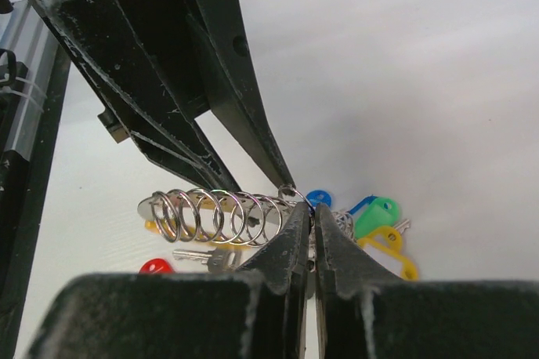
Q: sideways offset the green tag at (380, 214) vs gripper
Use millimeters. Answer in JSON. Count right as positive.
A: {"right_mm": 52}
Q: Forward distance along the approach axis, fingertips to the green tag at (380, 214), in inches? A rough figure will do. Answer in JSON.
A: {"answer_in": 2}
